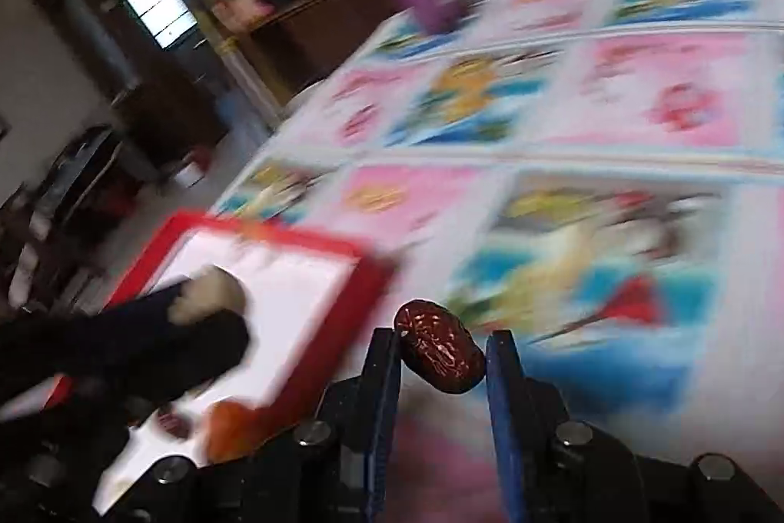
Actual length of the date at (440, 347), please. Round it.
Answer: About 1 in
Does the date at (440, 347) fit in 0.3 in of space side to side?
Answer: No
